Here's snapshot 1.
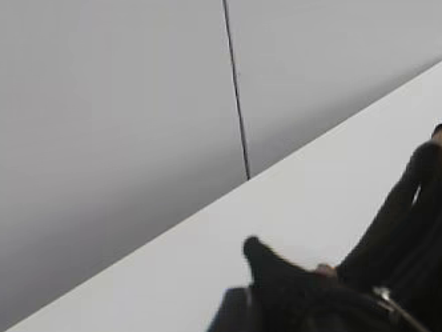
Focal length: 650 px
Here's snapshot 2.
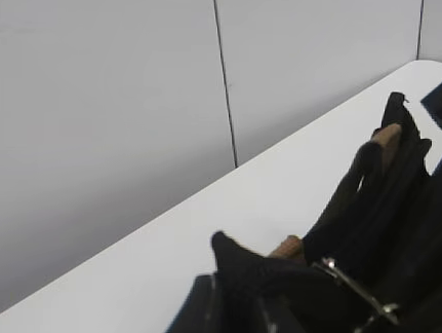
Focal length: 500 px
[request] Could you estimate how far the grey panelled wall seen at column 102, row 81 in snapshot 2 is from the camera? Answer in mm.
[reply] Around 508mm
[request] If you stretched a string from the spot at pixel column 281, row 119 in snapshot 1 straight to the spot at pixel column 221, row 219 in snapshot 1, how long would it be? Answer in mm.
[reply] Around 160mm
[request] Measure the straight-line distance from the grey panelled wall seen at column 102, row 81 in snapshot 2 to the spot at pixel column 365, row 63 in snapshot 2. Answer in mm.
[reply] Around 403mm
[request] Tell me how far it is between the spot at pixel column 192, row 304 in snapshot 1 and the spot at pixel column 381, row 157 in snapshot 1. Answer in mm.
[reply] Around 221mm
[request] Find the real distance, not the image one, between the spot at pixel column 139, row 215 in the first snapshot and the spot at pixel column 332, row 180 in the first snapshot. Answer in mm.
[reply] Around 178mm
